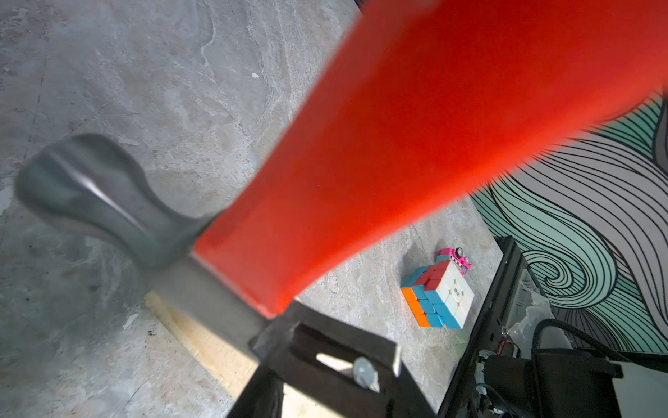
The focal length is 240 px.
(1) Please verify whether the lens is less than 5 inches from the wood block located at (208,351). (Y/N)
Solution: N
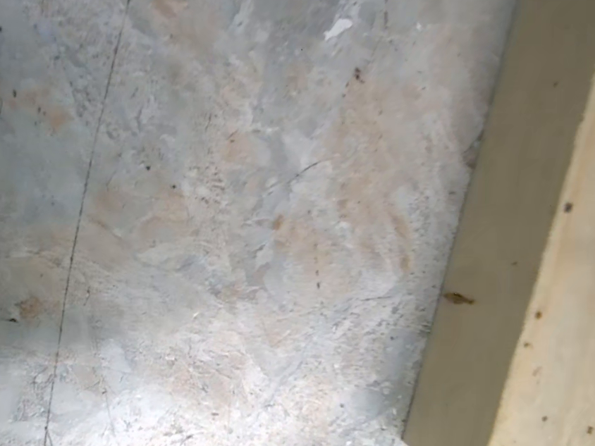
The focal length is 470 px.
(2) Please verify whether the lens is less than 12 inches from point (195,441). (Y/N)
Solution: Y
